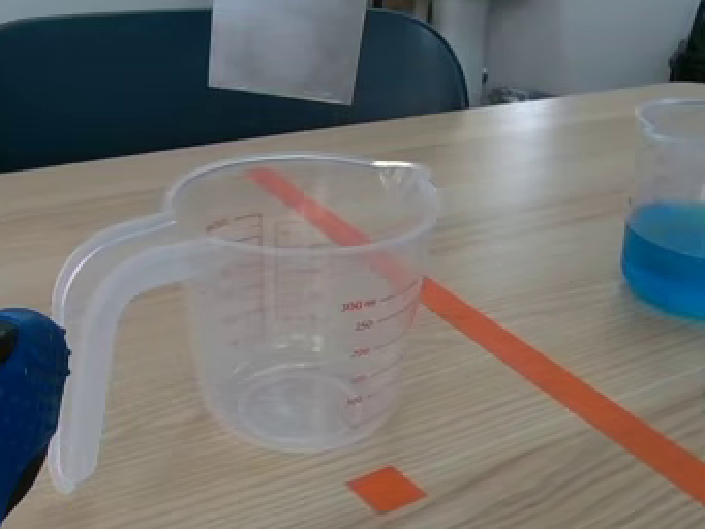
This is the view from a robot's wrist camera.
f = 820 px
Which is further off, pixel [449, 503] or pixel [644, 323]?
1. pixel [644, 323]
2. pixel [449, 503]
1
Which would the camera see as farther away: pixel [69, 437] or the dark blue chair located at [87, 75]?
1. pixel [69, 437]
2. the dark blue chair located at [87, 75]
2
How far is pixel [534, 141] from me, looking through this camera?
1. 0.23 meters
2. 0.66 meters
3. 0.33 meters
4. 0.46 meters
2
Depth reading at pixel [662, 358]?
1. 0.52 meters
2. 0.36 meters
2
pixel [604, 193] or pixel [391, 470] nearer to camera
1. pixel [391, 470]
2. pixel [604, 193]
1
